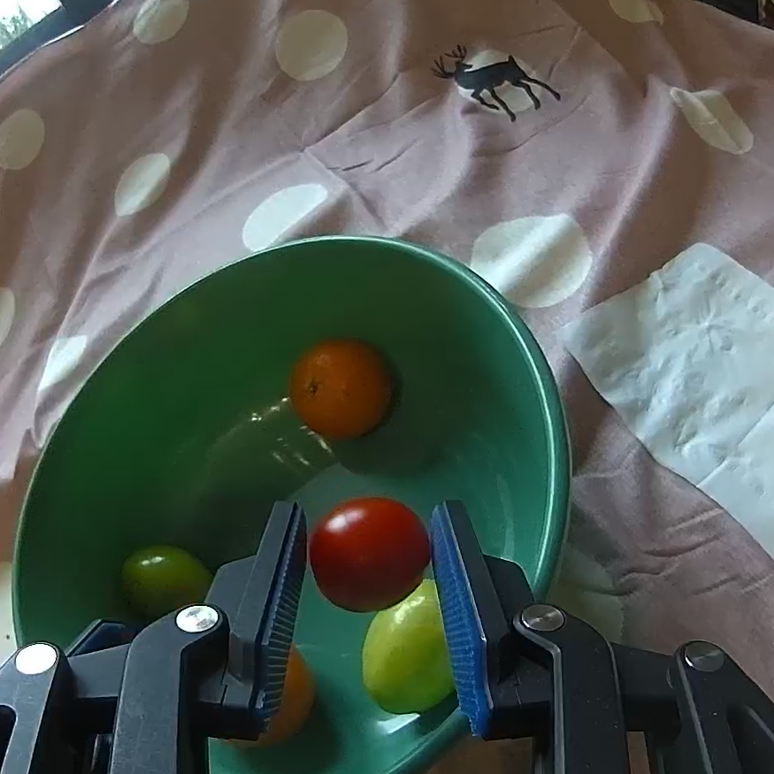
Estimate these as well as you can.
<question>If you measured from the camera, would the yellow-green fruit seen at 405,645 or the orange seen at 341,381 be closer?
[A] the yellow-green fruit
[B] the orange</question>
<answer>A</answer>
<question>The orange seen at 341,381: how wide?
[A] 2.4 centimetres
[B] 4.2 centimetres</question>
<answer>B</answer>
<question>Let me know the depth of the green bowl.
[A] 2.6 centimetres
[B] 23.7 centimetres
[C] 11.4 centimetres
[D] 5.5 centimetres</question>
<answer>B</answer>
